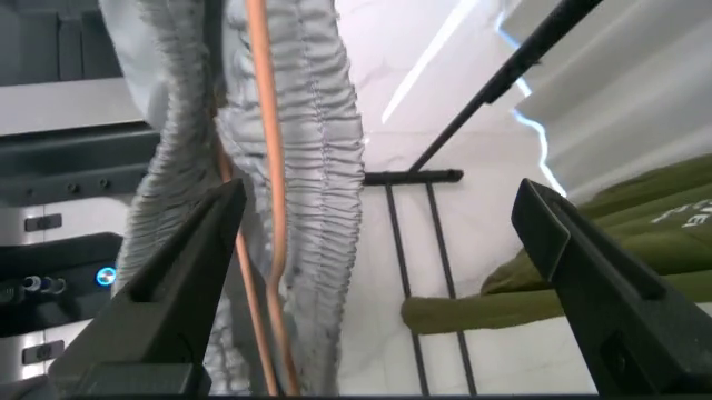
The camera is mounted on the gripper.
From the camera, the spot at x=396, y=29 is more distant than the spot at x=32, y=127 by 1083 millimeters.
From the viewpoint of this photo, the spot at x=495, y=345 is 1095 millimeters away.
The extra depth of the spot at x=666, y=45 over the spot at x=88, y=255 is 658 millimeters.
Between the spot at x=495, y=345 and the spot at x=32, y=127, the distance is 1183 millimeters.
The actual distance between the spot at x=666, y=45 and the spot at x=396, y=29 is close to 856 millimeters.
